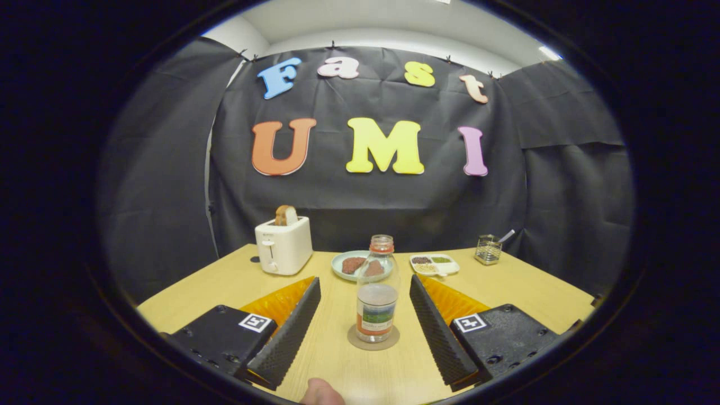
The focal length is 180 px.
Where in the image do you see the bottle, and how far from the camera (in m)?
(377, 292), 0.200 m

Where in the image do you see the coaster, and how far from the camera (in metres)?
(391, 340), 0.234 metres

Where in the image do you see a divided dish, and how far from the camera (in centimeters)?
[434, 264], 55.3 centimeters

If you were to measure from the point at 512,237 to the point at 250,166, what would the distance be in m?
1.475

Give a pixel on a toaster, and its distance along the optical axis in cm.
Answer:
(283, 245), 45.6 cm

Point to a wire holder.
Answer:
(487, 249)

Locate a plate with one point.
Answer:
(338,268)

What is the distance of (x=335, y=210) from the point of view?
73.1 centimetres

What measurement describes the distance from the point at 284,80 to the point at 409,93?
2.247 ft

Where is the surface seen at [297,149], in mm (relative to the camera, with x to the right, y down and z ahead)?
(-288, -291, 710)

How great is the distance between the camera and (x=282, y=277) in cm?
46.7

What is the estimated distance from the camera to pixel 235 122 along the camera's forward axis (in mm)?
647

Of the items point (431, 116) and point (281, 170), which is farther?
point (431, 116)

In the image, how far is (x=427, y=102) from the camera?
0.772 m

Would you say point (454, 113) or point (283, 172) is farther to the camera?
point (454, 113)

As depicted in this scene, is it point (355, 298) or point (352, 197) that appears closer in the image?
point (355, 298)

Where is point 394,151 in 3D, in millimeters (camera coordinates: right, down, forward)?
(128, -286, 751)

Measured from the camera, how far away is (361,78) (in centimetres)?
73.3

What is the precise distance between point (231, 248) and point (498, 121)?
5.636 feet

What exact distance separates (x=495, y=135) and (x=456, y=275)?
0.931 meters

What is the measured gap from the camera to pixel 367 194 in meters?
0.743

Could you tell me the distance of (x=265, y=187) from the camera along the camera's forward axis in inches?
27.65

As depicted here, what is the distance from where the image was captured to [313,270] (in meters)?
0.530
